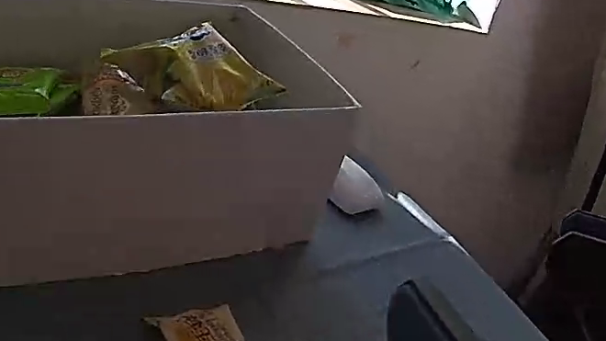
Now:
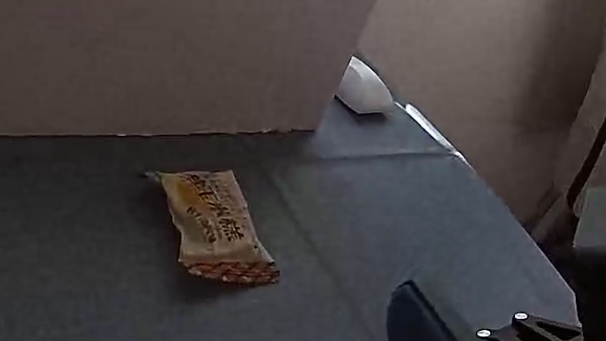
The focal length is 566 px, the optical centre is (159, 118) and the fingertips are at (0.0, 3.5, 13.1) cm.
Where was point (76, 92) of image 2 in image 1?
[72, 244]
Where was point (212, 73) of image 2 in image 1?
[202, 209]
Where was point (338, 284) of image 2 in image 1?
out of view
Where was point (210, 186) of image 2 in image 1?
[207, 326]
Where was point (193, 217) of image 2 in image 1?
out of view
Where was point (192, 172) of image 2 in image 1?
[189, 312]
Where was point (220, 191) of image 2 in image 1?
[217, 330]
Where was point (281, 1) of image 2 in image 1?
[264, 136]
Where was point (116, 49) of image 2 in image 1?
[107, 203]
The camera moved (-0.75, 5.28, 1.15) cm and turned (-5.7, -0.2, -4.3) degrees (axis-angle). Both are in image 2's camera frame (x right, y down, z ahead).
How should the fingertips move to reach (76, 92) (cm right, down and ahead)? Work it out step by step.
Match in image 1: (72, 244)
Lens distortion: small
With the camera's turn undone = (72, 244) rotated by (5.7, 0.2, 4.3) degrees = (68, 179)
Disparity in y = 179 - 92 = 87 px
Pixels from centre = 179 - 118 = 61 px
Depth = (focal length × move down - pixels from centre × move ahead) / disparity = (566 × 5.28 - 61 × 1.15) / 87 = (2988.48 - 70.15) / 87 = 2918.33 / 87 = 33.5 cm
Right of the camera = (x - centre x) × depth / focal length = (76 - 159) × 33.5 / 566 = -4.9 cm
Down from the camera = (y - centre y) × depth / focal length = (92 - 118) × 33.5 / 566 = -1.5 cm
Offset = (right, down, depth) - fingertips = (-4.9, -1.5, 33.5) - (0.0, 3.5, 13.1) = (-4.9, -5.0, 20.4) cm
Would closing now pinch that exact spot? no
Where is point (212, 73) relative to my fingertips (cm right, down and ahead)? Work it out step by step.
Match in image 1: (202, 209)
Lens distortion: small
With the camera's turn undone = (202, 209) rotated by (5.7, 0.2, 4.3) degrees = (199, 155)
Disparity in y = 155 - 73 = 82 px
Pixels from centre = 155 - 118 = 37 px
Depth = (focal length × move down - pixels from centre × move ahead) / disparity = (566 × 5.28 - 37 × 1.15) / 82 = (2988.48 - 42.55) / 82 = 2945.93 / 82 = 35.9 cm
Right of the camera = (x - centre x) × depth / focal length = (212 - 159) × 35.9 / 566 = 3.4 cm
Down from the camera = (y - centre y) × depth / focal length = (73 - 118) × 35.9 / 566 = -2.9 cm
Offset = (right, down, depth) - fingertips = (3.4, -2.9, 35.9) - (0.0, 3.5, 13.1) = (3.4, -6.4, 22.8) cm
Would closing now pinch that exact spot? no
